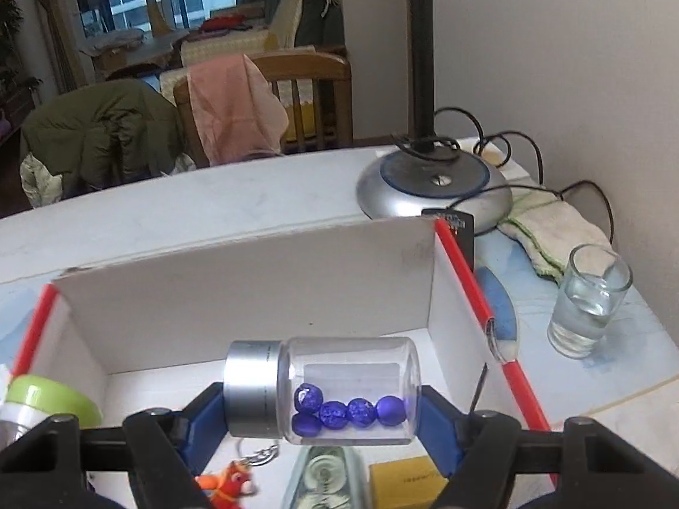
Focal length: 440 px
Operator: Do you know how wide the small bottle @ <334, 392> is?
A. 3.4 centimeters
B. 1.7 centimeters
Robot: A
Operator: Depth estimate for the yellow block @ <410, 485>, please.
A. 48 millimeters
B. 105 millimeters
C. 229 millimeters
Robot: C
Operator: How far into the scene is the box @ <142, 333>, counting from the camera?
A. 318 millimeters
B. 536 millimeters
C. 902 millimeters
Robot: A
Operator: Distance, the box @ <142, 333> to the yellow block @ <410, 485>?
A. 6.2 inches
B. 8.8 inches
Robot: B
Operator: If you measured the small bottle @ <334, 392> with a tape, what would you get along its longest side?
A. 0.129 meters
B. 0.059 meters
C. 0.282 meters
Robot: B
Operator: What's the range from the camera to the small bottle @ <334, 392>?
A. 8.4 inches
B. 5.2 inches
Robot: B
